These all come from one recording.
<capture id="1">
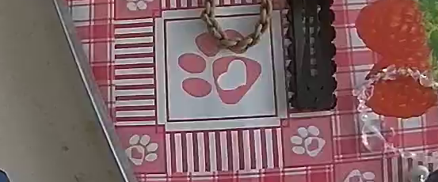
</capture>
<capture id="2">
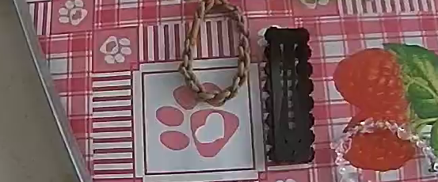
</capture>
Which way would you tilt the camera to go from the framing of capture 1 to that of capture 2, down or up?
up
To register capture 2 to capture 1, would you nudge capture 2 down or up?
up
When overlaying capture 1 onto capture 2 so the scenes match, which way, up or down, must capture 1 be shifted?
down
